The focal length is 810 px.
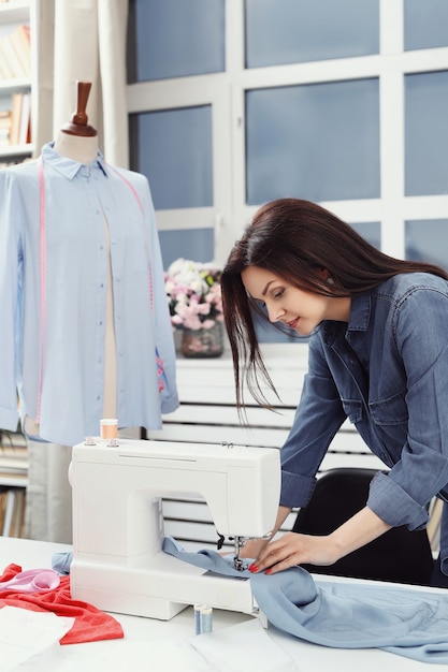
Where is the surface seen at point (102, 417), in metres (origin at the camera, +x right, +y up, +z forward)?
(-0.38, -0.25, 2.50)

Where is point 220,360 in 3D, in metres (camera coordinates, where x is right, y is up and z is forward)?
(-0.01, -0.10, 3.32)

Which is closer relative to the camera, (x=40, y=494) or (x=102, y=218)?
(x=102, y=218)

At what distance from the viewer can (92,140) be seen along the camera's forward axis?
2.50 metres

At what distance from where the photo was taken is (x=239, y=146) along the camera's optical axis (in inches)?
143

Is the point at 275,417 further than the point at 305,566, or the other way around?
the point at 275,417

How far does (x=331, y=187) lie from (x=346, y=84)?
1.44 ft

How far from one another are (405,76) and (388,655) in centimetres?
269

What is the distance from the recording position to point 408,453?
4.62 ft

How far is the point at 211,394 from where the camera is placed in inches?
126

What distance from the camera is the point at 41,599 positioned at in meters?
1.45

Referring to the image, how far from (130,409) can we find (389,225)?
4.87 ft

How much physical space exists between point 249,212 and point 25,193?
4.82 feet

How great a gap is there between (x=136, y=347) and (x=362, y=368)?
1.07 metres

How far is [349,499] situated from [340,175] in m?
1.83

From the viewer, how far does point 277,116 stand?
11.8 ft

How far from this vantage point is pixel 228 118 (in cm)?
364

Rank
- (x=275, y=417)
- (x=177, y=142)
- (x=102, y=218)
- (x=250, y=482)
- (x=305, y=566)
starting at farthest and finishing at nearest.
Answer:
(x=177, y=142) → (x=275, y=417) → (x=102, y=218) → (x=305, y=566) → (x=250, y=482)

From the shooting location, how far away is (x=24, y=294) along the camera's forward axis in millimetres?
2408

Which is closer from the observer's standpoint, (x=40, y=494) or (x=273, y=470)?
(x=273, y=470)

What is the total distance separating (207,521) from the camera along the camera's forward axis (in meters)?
3.20

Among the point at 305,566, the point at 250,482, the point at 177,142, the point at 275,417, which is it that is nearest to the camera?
the point at 250,482

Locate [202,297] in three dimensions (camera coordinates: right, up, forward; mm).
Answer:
(-87, 154, 3279)
